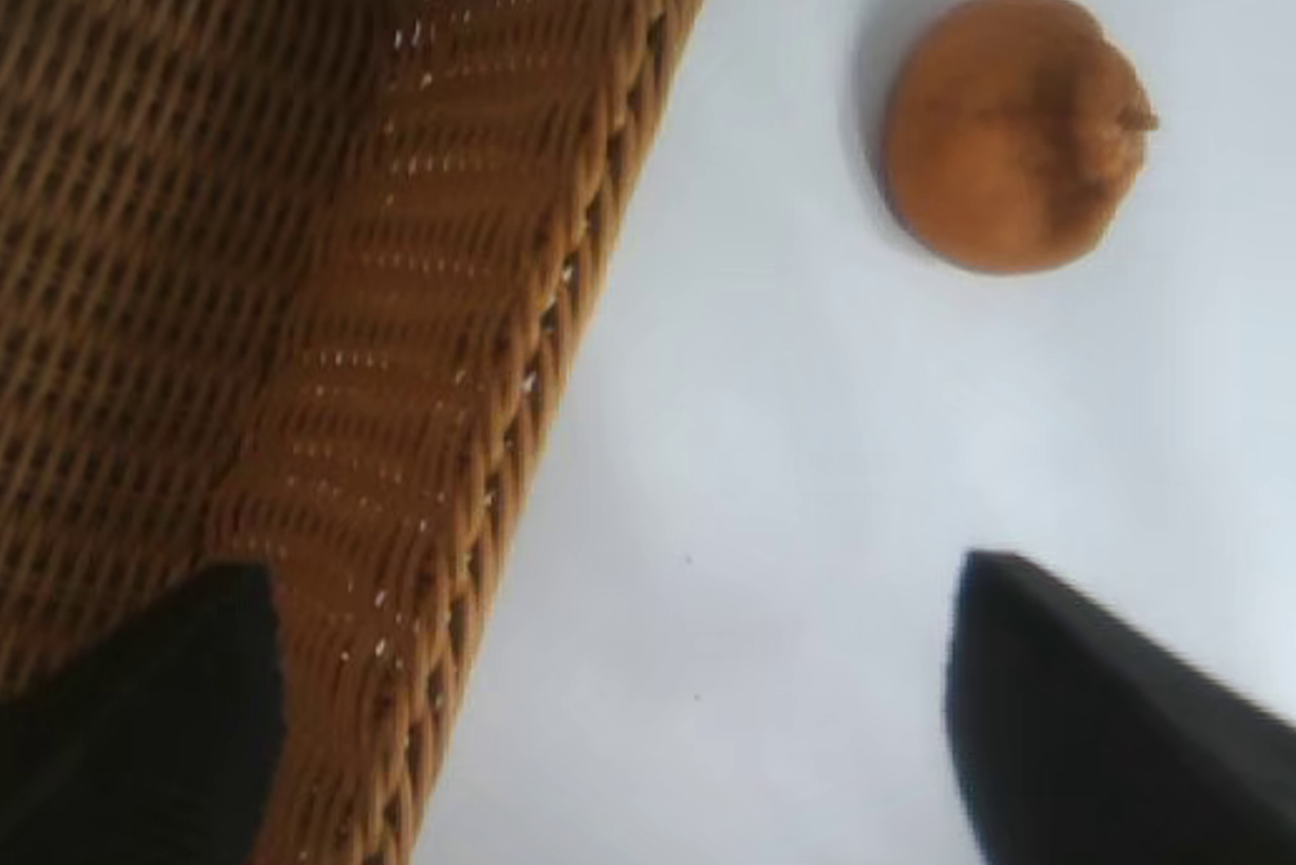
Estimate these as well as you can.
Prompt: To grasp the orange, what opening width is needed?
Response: 80 millimetres

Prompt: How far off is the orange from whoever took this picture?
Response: 384 millimetres

